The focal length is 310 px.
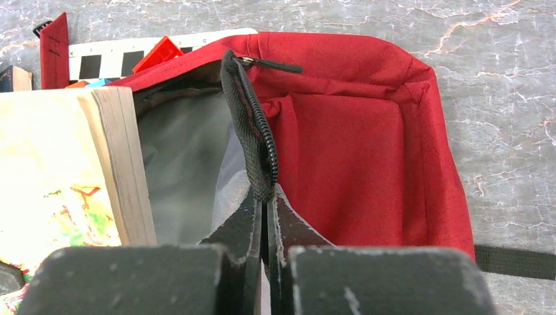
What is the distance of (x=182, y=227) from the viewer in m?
0.357

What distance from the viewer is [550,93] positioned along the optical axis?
0.329m

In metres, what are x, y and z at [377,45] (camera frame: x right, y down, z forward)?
(0.100, -0.113, 0.315)

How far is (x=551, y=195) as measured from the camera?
319 millimetres

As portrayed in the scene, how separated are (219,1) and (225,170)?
244 mm

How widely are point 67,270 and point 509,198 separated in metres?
0.394

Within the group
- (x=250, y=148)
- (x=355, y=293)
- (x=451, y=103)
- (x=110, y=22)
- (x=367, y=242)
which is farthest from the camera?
(x=110, y=22)

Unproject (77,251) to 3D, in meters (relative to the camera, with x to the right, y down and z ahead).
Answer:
(-0.022, 0.010, 0.034)

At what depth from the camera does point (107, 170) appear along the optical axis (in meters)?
0.168

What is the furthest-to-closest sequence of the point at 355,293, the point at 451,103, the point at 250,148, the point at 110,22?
the point at 110,22 → the point at 451,103 → the point at 250,148 → the point at 355,293

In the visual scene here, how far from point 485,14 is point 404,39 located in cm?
9.0

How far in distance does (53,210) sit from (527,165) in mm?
416

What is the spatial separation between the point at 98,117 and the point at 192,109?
0.210m

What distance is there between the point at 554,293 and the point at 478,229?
8.4 centimetres

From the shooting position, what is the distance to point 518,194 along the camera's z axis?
32.4 cm

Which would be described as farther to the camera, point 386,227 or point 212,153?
point 212,153

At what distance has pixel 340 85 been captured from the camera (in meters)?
0.324

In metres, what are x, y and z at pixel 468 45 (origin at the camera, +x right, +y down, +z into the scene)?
(0.214, -0.125, 0.350)

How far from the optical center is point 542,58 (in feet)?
1.096

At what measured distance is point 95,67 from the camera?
1.475 feet

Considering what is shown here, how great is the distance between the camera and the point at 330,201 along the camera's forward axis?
0.308 meters

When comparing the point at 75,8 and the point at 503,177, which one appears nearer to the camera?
the point at 503,177
